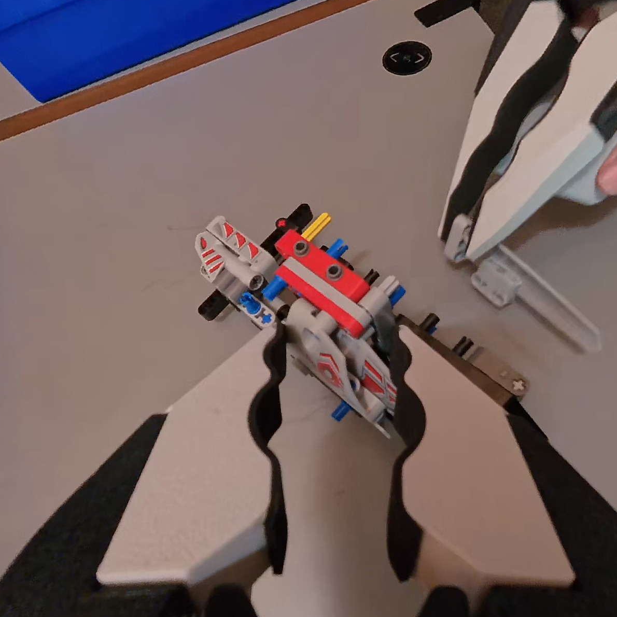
Find the distance between the spot at pixel x=244, y=443 and the camera.
approx. 0.085 metres
How far are the spot at pixel x=507, y=321 and the spot at pixel x=546, y=189 from each other?
approx. 0.071 metres
Could you tell me how far apart the spot at pixel x=244, y=443 and the spot at pixel x=297, y=48 really are?
approx. 0.354 metres
Would you say the spot at pixel x=225, y=591 or the spot at pixel x=63, y=183 is farther from the camera?
the spot at pixel x=63, y=183
distance from camera to the spot at pixel x=144, y=405?
approx. 0.235 metres
